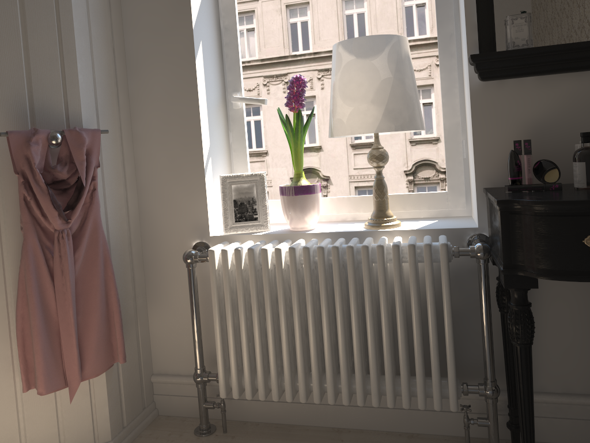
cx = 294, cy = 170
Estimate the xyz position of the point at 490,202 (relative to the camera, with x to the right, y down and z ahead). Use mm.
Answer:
(586, 96, 1528)

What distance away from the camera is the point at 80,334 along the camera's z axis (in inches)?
65.1

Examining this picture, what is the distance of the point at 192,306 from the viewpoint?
182cm

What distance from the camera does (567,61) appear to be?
1521mm

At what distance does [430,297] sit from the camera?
5.07ft

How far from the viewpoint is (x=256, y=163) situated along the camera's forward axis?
211cm

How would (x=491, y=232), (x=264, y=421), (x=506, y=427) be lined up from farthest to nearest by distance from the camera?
(x=264, y=421)
(x=506, y=427)
(x=491, y=232)

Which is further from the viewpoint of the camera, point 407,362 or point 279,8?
point 279,8

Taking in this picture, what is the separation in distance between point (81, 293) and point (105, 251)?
15cm

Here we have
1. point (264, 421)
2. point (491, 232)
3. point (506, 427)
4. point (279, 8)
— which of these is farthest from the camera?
point (279, 8)

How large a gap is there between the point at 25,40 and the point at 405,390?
5.33 feet

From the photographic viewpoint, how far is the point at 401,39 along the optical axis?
1.70 m

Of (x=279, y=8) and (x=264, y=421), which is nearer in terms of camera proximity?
(x=264, y=421)

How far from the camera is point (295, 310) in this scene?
1.66m

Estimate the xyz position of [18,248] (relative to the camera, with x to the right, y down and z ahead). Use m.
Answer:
(-0.87, 0.24, 1.59)

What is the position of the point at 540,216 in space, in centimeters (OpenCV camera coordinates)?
(60, 11, 123)

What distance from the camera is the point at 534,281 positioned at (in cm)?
130

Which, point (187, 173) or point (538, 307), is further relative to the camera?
point (187, 173)

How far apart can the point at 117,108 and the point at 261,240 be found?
2.38ft

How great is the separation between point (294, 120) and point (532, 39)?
32.6 inches

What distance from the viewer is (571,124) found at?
1.57 m

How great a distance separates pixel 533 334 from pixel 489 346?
0.26 metres

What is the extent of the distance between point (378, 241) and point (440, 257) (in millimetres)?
202
